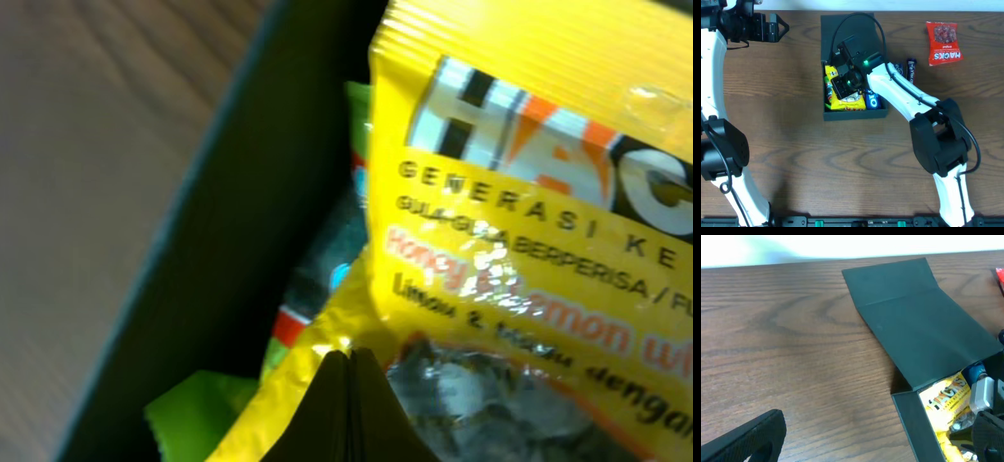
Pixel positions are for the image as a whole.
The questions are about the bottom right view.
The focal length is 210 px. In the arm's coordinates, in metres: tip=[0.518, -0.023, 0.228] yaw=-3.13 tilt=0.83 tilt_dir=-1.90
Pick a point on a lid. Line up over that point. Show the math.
Lid: pixel (926, 329)
Spot straight below the gripper: (823, 416)
Error right in the image ≈ 0.157 m
Error up in the image ≈ 0.143 m
Image right, in the arm's axes = (cos(yaw), sin(yaw)) = (cos(-3.13), sin(-3.13)) = (-1.000, -0.012)
Image up, in the arm's axes = (-sin(yaw), cos(yaw)) = (0.012, -1.000)
Move = error right · image right + error up · image up = 0.157 · (-1.000, -0.012) + 0.143 · (0.012, -1.000) = (-0.155, -0.145) m
New position = tip + move = (0.518, -0.023) + (-0.155, -0.145) = (0.363, -0.168) m
Length of the move = √((-0.155)² + (-0.145)²) = 0.212 m
Lined up to begin with (within 0.02 m)? 0.212 ≥ 0.02, so no
